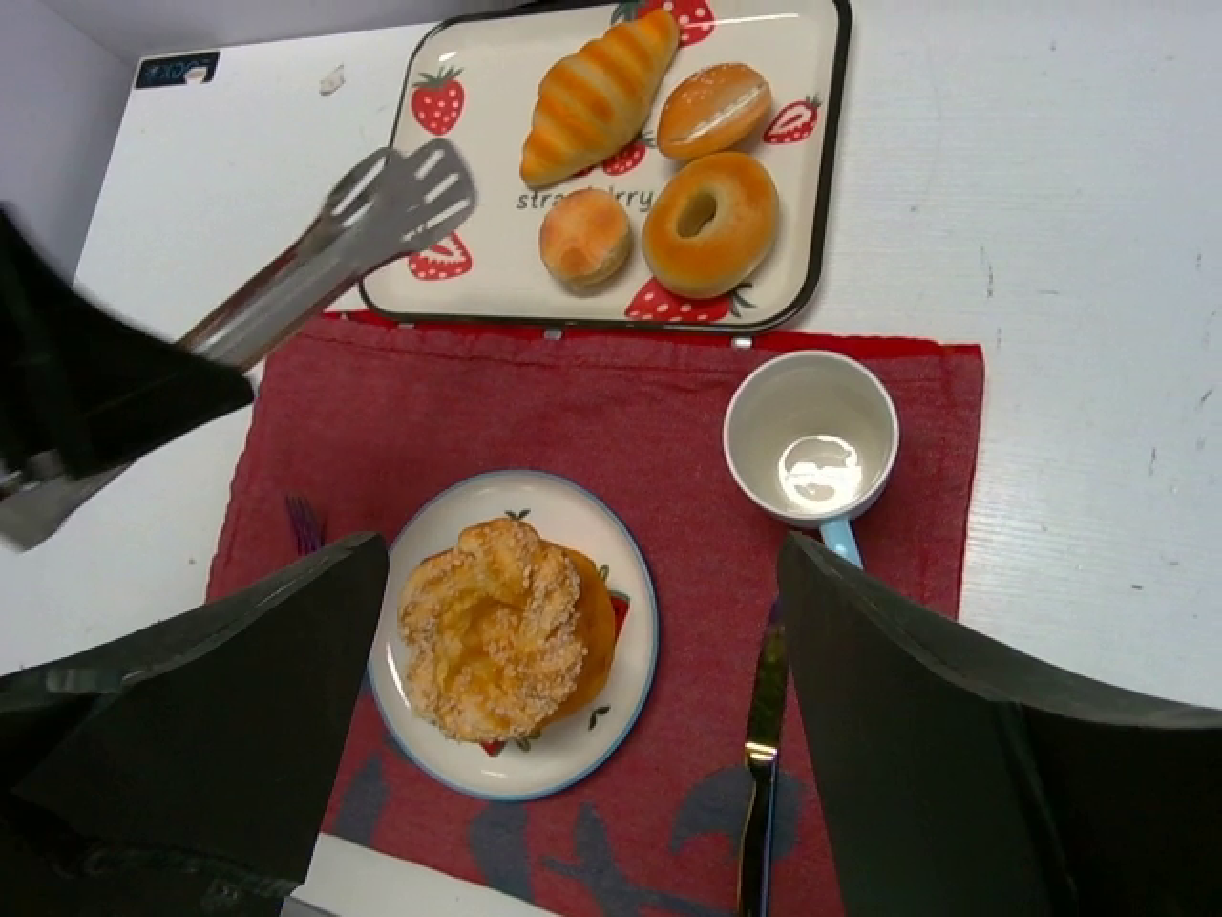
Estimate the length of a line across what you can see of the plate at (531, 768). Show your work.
Physical span ~ 20.7 cm
Edge pixels: (486, 798), (549, 476)
Apparent span = sqrt((549 - 486)**2 + (798 - 476)**2) = 328 px
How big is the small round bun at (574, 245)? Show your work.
Physical span ~ 6.4 cm
Edge pixels: (546, 267), (622, 210)
Apparent span = sqrt((622 - 546)**2 + (267 - 210)**2) = 95 px
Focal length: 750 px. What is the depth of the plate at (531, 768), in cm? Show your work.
Depth = focal length * physical span / apparent span = 750 * 20.7 / 328 = 47.3 cm
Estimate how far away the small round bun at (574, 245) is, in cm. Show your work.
Depth = focal length * physical span / apparent span = 750 * 6.4 / 95 = 50.5 cm
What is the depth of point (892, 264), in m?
0.47
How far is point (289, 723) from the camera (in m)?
0.10
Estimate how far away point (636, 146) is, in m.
0.54
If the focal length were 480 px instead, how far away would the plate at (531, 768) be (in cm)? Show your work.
Depth = focal length * physical span / apparent span = 480 * 20.7 / 328 = 30.3 cm
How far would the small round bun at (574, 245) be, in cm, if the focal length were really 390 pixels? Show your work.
Depth = focal length * physical span / apparent span = 390 * 6.4 / 95 = 26.3 cm
